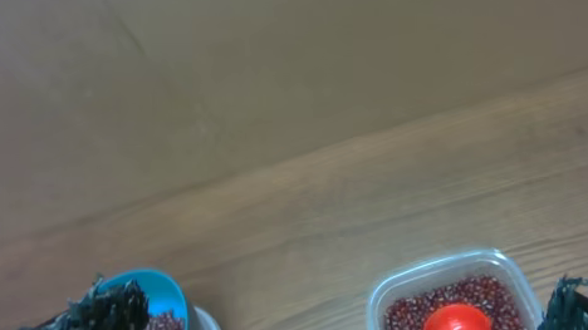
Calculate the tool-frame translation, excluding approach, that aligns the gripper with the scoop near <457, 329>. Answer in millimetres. right: 109 mm, then down: 260 mm
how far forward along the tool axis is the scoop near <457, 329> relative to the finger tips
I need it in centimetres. 23.6 cm
